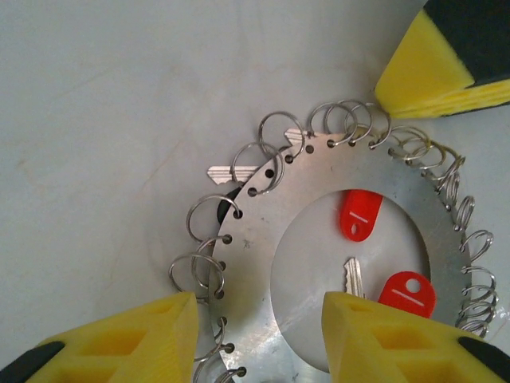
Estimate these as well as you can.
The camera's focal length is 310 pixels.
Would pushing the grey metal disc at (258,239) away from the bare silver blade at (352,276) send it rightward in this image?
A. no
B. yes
A.
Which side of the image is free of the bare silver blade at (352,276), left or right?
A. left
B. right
A.
